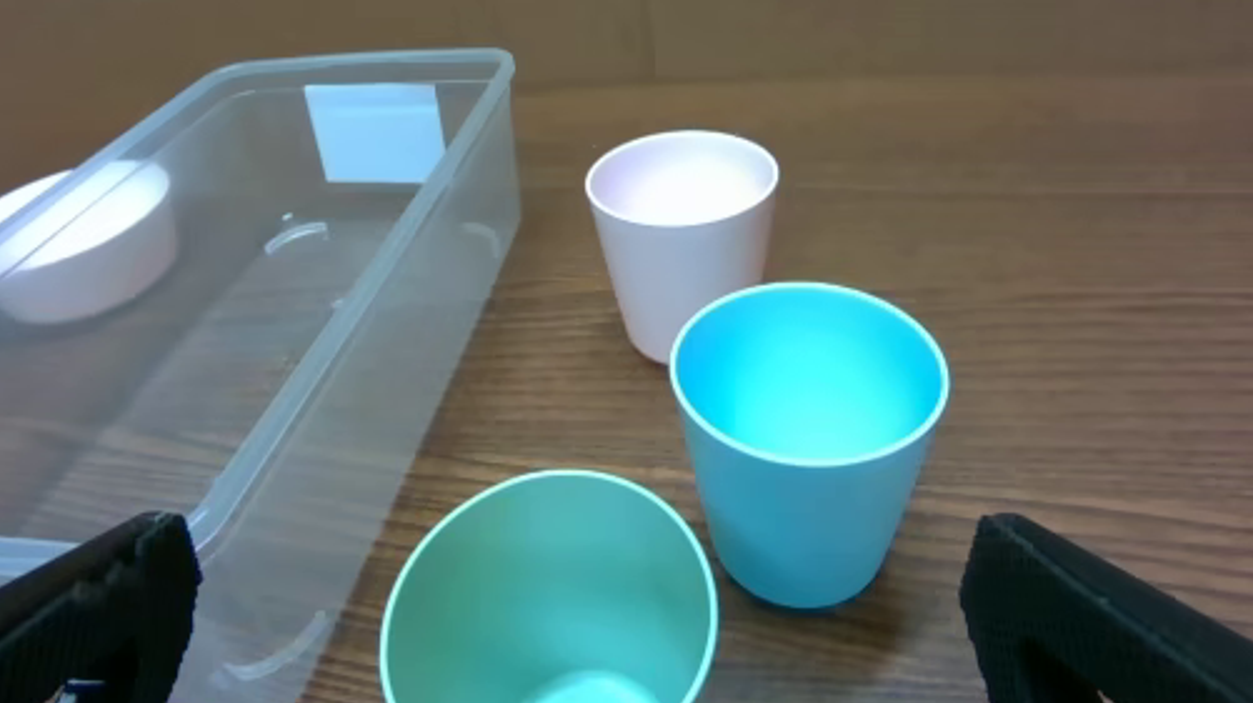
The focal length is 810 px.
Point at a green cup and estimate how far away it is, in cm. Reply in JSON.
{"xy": [551, 621], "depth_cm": 23.1}
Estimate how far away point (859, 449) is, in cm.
26.8
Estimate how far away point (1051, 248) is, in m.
0.39
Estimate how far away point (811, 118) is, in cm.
54.2
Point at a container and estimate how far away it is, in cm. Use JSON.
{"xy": [221, 404], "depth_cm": 37.9}
